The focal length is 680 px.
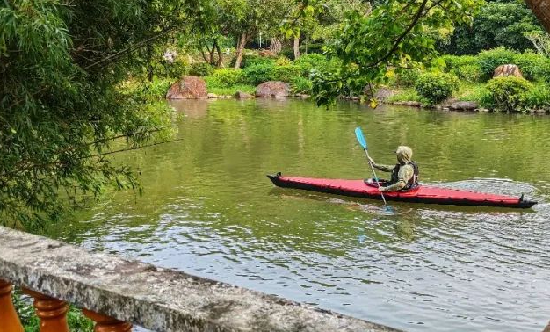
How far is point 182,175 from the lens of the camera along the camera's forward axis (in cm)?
1549

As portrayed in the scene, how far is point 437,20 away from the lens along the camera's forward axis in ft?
18.0

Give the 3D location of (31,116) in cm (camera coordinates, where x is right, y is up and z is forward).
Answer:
(-183, 38, 534)

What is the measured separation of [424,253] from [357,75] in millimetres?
5250

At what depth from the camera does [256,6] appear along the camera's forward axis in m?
35.1

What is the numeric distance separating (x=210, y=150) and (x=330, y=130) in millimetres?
5442

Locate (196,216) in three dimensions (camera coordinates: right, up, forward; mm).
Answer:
(-1358, -883, 12052)

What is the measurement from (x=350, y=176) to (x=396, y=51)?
33.4 feet

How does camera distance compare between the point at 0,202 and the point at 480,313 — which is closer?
the point at 0,202

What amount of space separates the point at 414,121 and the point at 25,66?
20.9 metres

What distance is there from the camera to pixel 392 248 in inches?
402

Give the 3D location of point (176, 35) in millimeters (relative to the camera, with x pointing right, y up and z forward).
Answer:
(-923, 1230, 6535)

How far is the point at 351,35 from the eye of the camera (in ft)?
17.4

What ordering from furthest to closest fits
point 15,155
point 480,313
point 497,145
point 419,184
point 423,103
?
point 423,103 → point 497,145 → point 419,184 → point 480,313 → point 15,155

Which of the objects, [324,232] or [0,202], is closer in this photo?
[0,202]

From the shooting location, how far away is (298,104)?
32031 mm

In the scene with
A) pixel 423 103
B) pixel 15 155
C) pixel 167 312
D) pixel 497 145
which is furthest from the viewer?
pixel 423 103

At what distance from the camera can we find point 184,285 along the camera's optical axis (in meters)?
1.71

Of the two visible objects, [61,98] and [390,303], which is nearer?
[61,98]

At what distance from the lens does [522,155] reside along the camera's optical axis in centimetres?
1718

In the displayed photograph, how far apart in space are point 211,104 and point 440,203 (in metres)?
20.8

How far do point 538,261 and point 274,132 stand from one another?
14.0 metres

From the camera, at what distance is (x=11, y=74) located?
5.02 m
